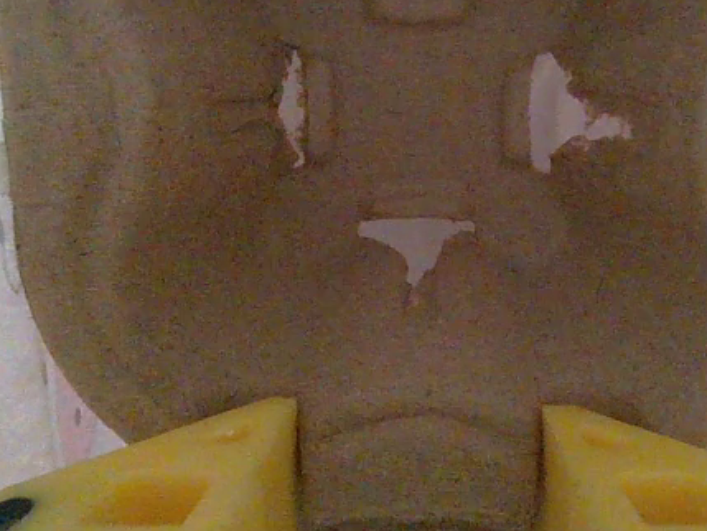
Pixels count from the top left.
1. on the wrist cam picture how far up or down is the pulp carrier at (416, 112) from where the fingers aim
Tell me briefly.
Approximately 31 mm up.
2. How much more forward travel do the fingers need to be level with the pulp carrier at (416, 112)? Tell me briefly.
Close to 49 mm.
